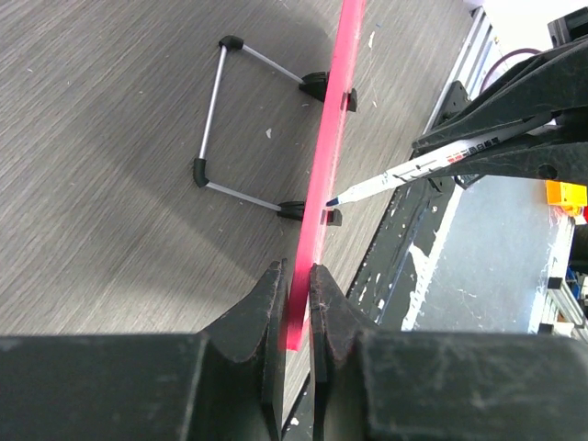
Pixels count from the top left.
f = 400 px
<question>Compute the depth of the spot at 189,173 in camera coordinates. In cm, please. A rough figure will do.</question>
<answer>36 cm, roughly.</answer>
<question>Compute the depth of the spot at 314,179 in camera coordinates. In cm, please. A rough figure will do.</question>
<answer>14 cm, roughly.</answer>
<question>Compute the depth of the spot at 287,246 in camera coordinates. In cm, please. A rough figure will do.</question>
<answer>42 cm, roughly.</answer>
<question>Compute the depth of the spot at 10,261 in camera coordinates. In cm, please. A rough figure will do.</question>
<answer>27 cm, roughly.</answer>
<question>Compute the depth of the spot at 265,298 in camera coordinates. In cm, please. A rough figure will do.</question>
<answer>10 cm, roughly.</answer>
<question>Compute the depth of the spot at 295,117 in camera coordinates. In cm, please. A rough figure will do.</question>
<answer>44 cm, roughly.</answer>
